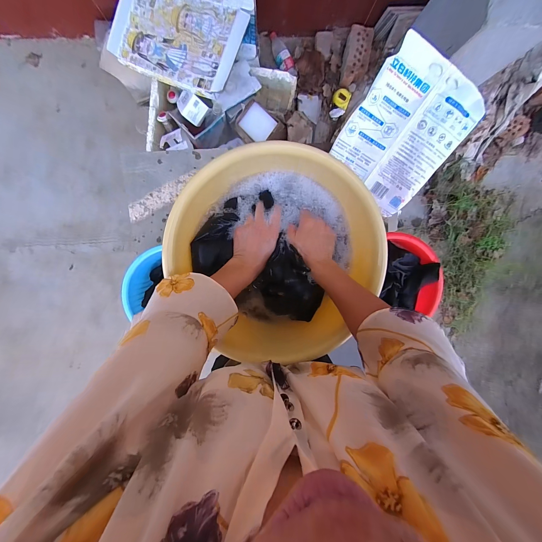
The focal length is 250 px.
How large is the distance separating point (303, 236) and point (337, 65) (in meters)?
1.27

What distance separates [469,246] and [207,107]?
1561mm

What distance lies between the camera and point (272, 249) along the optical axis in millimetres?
474

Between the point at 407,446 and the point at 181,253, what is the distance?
394 mm

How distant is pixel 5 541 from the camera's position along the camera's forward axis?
11.5 centimetres

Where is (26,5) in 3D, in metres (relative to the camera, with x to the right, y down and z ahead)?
(-1.297, -1.412, 1.320)

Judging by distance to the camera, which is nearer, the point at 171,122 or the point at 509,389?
the point at 171,122

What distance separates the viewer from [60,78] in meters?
1.22

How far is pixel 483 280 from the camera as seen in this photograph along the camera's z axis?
1519 mm

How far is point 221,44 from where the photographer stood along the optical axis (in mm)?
900

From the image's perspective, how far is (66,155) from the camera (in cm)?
125.5

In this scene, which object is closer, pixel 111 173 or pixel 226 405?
pixel 226 405

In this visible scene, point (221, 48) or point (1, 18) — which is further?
point (1, 18)

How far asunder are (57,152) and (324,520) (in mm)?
1743

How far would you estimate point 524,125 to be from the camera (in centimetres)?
128.9

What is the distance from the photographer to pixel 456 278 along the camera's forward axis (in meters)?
1.47

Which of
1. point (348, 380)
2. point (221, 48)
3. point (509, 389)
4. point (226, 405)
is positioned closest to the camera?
point (226, 405)

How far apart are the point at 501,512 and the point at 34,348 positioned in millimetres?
1872

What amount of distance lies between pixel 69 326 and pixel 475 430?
66.01 inches

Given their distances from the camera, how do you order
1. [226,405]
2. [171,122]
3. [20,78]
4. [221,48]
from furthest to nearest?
[20,78] > [171,122] > [221,48] > [226,405]

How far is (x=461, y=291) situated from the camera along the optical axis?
1.49 m

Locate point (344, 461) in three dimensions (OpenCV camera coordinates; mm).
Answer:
(55, 143, 187)

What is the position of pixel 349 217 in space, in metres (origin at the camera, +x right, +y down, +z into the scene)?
(0.150, -0.102, 0.476)
